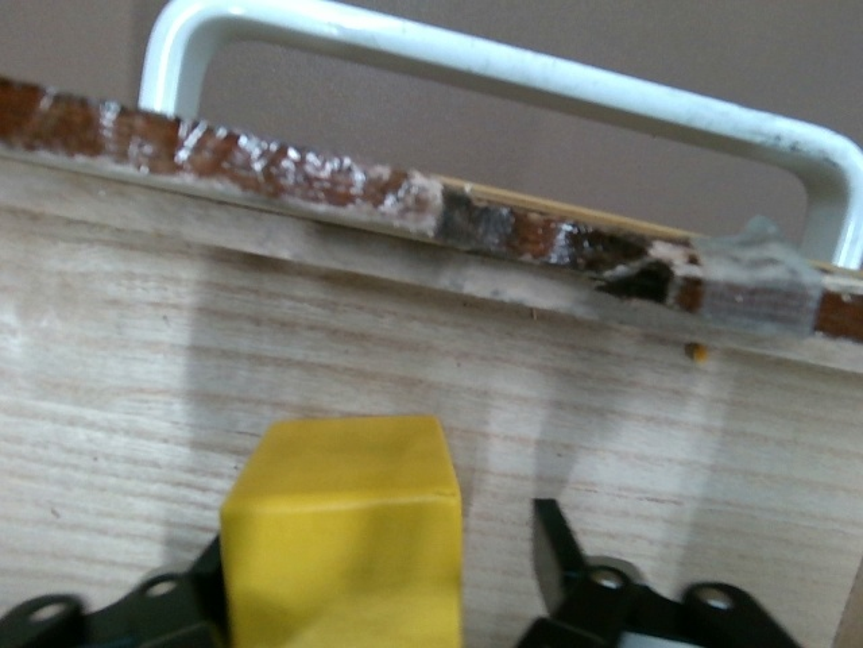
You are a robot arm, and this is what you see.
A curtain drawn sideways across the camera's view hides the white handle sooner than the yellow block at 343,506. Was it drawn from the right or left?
Left

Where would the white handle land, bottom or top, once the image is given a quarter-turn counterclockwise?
Bottom

